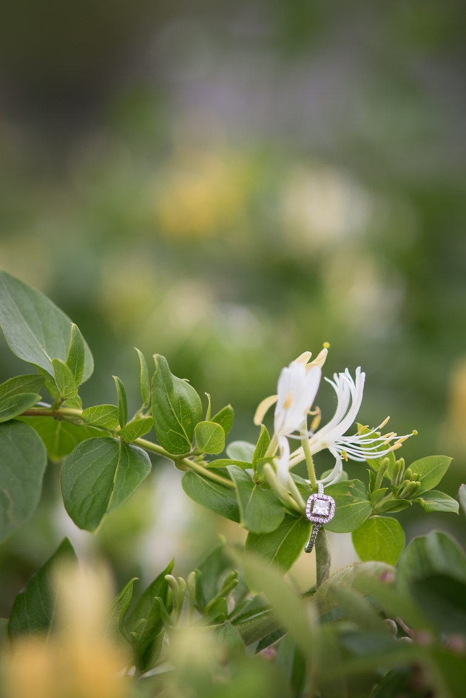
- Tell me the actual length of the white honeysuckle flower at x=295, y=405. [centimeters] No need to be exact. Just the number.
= 4
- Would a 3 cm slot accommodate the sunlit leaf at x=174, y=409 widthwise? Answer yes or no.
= yes
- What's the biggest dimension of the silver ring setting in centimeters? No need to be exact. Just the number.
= 2
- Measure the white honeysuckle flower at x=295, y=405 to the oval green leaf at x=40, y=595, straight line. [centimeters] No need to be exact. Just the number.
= 10
